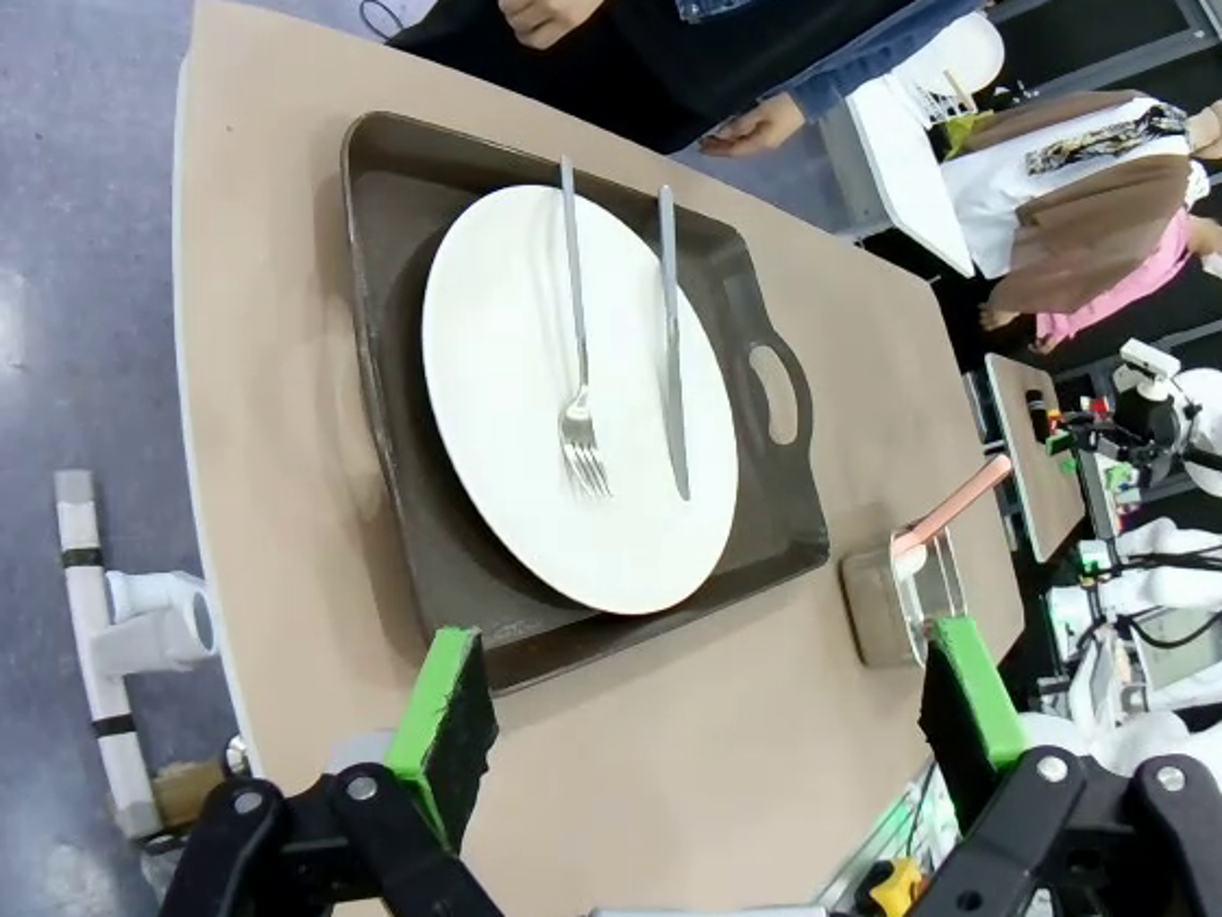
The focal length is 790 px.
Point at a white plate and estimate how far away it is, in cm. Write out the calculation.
Location: (637, 552)
Edge pixels: (480, 200), (680, 599)
Size in the image = √((680 - 480)² + (599 - 200)²) = 446 px
Real size ≈ 25.0 cm
Depth = focal length × real size / size in the image = 790 × 25.0 / 446 = 44.3 cm
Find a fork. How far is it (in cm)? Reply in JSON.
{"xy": [578, 432], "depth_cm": 43.4}
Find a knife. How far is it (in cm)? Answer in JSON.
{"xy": [665, 192], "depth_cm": 53.7}
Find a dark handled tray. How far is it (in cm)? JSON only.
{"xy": [414, 173], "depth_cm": 39.7}
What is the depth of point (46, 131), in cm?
89.1
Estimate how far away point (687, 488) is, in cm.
50.1
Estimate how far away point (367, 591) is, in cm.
31.7
